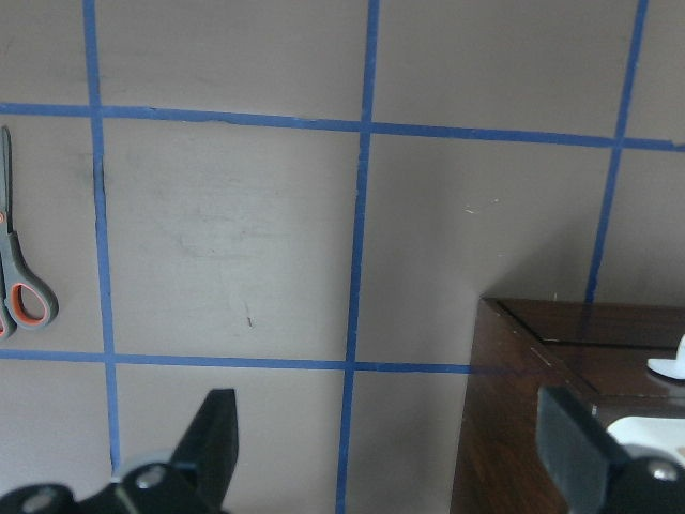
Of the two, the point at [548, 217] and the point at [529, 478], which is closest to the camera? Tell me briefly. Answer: The point at [529, 478], I think.
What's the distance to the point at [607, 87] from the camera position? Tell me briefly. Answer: Estimated at 45.9 cm.
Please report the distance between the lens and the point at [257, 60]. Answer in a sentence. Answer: It's roughly 44.1 cm from the lens.
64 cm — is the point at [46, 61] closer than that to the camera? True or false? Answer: True
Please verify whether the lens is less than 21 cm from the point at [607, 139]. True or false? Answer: False
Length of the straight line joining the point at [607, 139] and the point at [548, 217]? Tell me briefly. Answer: roughly 9.0 cm
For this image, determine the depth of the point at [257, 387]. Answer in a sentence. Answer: That's 49.8 cm.
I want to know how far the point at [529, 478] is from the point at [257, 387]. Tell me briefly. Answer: Close to 26.4 cm.
